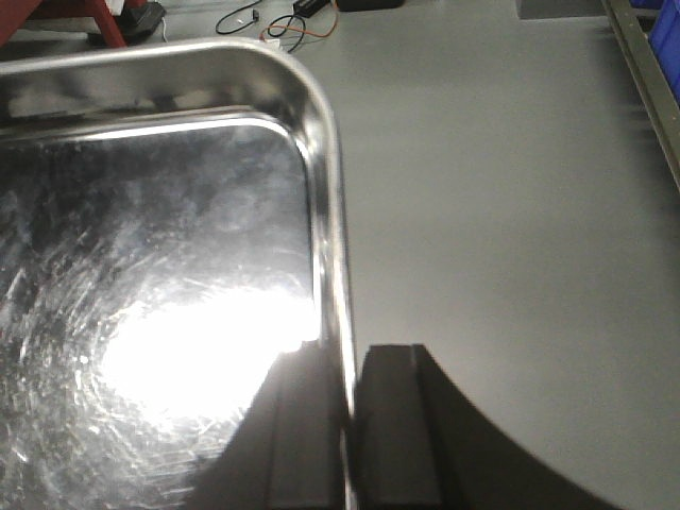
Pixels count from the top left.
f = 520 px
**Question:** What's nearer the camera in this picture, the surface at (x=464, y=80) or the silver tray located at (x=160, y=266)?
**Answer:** The silver tray located at (x=160, y=266), by the look of it.

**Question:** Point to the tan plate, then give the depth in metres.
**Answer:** No tan plate in view, so I can't say.

